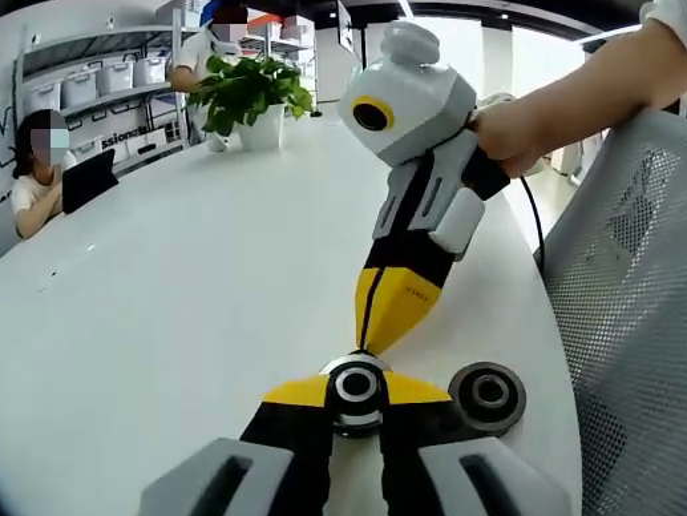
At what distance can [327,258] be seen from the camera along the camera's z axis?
0.832 feet

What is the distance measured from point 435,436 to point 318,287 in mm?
166

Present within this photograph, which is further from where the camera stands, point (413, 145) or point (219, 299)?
point (219, 299)

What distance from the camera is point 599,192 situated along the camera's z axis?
0.164 meters

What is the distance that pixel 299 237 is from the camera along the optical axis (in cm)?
29.0

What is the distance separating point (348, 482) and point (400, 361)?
0.258ft

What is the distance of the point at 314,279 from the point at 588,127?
0.873 feet

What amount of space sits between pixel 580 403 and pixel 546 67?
6.189m

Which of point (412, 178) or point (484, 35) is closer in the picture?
point (412, 178)

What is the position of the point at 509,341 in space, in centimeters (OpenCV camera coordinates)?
(10.8, 5.7, 15.7)

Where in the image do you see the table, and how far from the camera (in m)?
(148, 322), 0.188 m

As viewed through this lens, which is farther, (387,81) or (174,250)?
(174,250)

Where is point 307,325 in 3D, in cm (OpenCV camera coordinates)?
(-2.5, 4.6, 18.7)

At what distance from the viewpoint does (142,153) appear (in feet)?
5.879

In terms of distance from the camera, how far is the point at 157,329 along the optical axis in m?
0.183

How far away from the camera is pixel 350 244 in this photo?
27.4 centimetres

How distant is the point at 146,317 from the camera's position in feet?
0.635

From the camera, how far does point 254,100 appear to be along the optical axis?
24.76 inches
